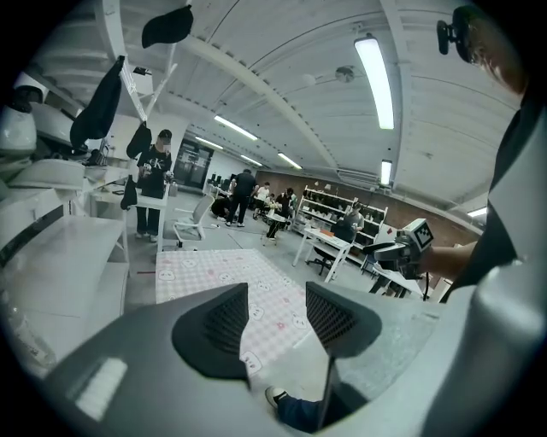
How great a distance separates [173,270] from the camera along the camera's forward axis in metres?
0.51

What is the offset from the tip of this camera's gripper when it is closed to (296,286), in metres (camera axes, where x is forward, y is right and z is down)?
(0.622, 0.119, 0.351)

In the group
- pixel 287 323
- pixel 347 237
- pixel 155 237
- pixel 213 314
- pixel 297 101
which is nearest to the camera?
pixel 213 314

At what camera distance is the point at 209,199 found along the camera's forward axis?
1489 mm

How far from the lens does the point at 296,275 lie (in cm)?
210.8

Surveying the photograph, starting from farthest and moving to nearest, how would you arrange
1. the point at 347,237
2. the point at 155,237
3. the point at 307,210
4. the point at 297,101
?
the point at 307,210, the point at 347,237, the point at 297,101, the point at 155,237

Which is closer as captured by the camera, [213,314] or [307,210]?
[213,314]

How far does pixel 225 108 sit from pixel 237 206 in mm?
2547

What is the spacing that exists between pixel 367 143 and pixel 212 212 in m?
4.51

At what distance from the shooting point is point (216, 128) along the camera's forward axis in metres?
3.67

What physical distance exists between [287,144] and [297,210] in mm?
2425

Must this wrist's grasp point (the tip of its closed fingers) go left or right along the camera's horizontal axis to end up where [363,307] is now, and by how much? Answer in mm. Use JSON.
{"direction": "right", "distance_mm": 34}

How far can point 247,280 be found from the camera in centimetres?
67.2

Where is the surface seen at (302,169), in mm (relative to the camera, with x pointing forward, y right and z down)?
(4965, 1088, -2057)

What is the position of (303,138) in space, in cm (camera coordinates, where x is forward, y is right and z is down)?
(302.6, 75.2, -214.7)

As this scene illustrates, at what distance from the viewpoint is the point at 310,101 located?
1.70 metres

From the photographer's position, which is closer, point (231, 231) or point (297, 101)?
point (297, 101)

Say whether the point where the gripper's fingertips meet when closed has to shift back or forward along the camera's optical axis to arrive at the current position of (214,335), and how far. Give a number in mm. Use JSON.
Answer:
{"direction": "back", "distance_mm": 53}

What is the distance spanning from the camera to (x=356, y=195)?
12.570 feet

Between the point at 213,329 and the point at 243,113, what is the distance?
3730 mm

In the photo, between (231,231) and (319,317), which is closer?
(319,317)

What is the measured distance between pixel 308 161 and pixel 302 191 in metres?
1.16

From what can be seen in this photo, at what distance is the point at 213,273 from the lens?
0.62 metres

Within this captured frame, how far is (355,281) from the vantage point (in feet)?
8.10

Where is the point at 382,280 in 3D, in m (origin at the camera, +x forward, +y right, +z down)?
(1.360, 1.452, 0.819)

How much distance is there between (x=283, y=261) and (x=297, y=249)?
956mm

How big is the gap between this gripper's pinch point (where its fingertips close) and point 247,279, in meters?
0.66
